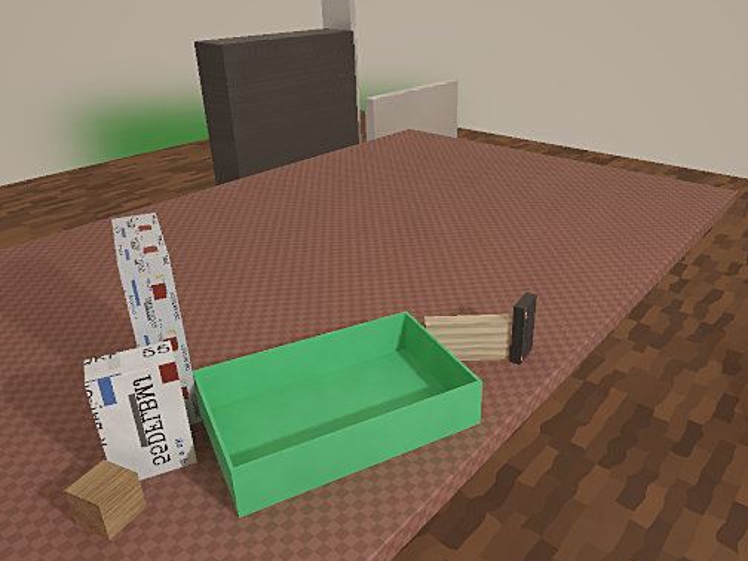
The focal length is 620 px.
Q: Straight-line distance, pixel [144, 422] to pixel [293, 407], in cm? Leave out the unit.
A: 17
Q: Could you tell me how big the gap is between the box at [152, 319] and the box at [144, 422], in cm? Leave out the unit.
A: 2
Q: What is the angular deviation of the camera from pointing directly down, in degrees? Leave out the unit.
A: 63
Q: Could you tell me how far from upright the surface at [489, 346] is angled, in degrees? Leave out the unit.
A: 0
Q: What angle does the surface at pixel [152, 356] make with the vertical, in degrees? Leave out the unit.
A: 90
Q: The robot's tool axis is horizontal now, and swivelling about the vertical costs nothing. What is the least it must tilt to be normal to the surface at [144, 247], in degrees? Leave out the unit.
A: 90
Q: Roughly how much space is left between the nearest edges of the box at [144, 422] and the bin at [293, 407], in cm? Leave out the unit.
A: 2
